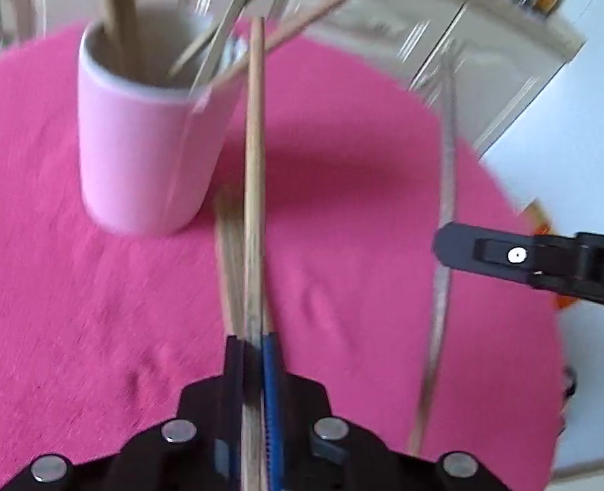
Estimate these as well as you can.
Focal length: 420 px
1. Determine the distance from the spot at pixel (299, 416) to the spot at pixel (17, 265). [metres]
~0.185 meters
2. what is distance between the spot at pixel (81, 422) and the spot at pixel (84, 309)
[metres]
~0.059 meters
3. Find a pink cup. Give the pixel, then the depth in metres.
(146, 156), 0.172 meters
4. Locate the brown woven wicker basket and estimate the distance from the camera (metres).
not in frame
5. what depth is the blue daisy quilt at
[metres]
not in view
